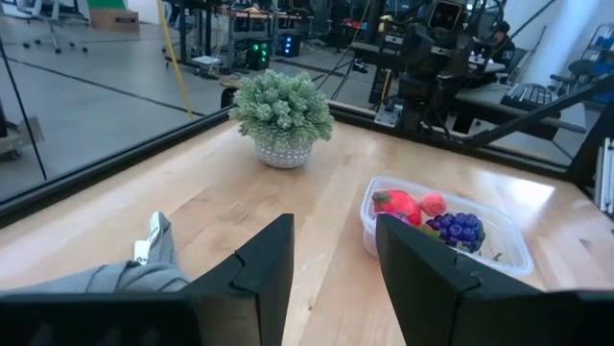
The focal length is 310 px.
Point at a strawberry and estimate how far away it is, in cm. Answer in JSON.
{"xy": [393, 201], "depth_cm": 36.7}
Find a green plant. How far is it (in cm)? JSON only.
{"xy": [282, 113], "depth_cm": 41.8}
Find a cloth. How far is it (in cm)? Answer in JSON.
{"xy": [125, 277], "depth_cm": 23.9}
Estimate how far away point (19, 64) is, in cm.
322.1
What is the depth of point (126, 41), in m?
4.88
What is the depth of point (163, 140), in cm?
48.1
